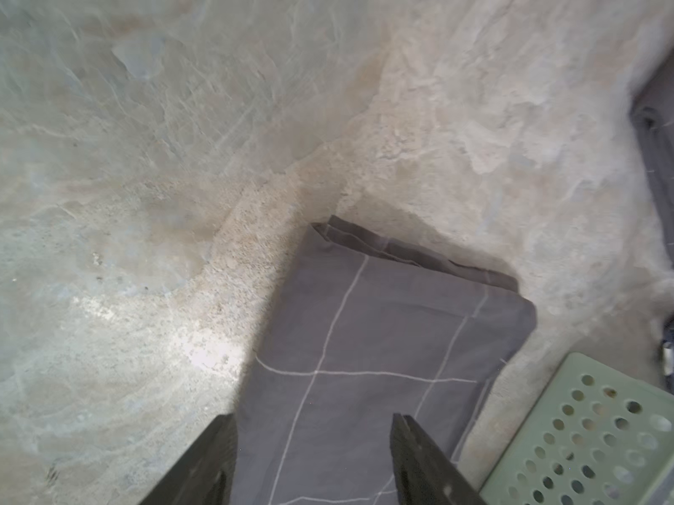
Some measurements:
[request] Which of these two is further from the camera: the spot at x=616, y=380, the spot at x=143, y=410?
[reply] The spot at x=616, y=380
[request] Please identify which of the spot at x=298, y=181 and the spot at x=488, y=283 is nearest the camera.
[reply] The spot at x=298, y=181
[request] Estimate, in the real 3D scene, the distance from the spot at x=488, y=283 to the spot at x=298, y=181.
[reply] 13.9 centimeters
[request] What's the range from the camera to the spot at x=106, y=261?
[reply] 11.7 centimeters
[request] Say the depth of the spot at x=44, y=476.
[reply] 13.1 centimeters
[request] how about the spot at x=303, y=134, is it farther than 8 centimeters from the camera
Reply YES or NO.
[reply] YES
